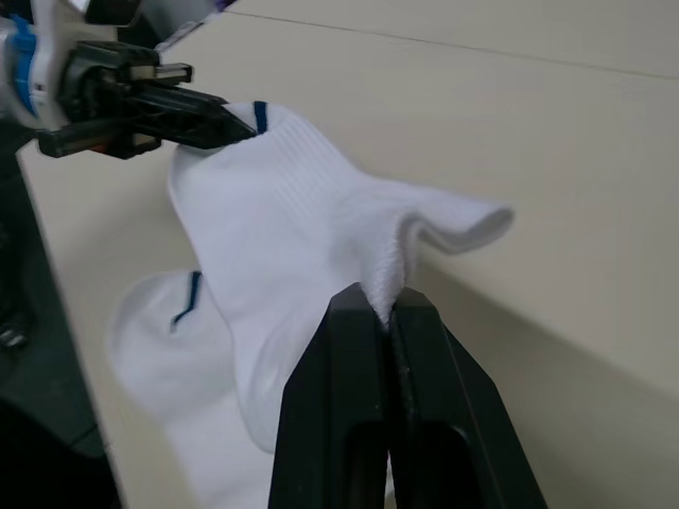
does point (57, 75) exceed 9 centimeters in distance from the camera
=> Yes
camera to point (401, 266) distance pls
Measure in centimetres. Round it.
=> 8 centimeters
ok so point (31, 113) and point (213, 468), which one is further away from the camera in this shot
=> Point (31, 113)
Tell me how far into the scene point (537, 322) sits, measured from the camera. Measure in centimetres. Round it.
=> 19 centimeters
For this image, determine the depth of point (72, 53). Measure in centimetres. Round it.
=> 22 centimeters
